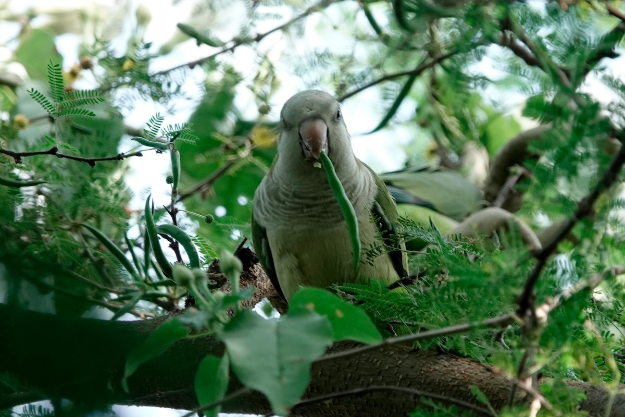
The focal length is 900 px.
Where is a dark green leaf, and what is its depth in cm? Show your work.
Position in the image: (337, 314)
Edges: (295, 293), (381, 339)
Apparent size = sqrt((381 - 295)^2 + (339 - 293)^2) = 98 px
Real size ≈ 6.0 cm
Depth = focal length * real size / apparent size = 900 * 6.0 / 98 = 55.1 cm
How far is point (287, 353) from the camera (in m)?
0.53
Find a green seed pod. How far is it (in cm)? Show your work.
Position in the image: (344, 207)
Edges: (322, 150), (357, 268)
Apparent size = sqrt((357 - 322)^2 + (268 - 150)^2) = 123 px
Real size ≈ 9.2 cm
Depth = focal length * real size / apparent size = 900 * 9.2 / 123 = 67.3 cm
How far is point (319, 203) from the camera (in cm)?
92.1
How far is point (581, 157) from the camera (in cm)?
57.0
